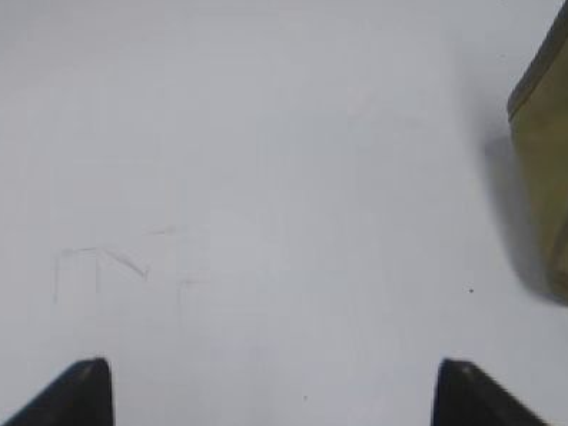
Prompt: Estimate depth: the spot at pixel 233,230. Answer in mm. Leave out the unit.
Response: 451

Prompt: What depth would a depth sensor at the camera report for the spot at pixel 394,343, in mm? Leave out the unit.
Response: 397

Prompt: Measured from the camera, is the spot at pixel 7,330 farther than the spot at pixel 182,115? True or false?
Response: false

Prompt: How far do you reckon the spot at pixel 394,343 is from the spot at pixel 182,115, in mm? Leave out the unit.
Response: 239

Prompt: What's the range from the camera to the spot at pixel 279,120, in mm? Leave out the unit.
Response: 522

Prompt: From this vantage point, how far off is the spot at pixel 245,165, in mm? Leave out the unit.
Response: 491

Prompt: please estimate depth for the spot at pixel 149,255
Answer in mm. Leave out the unit.
Response: 437

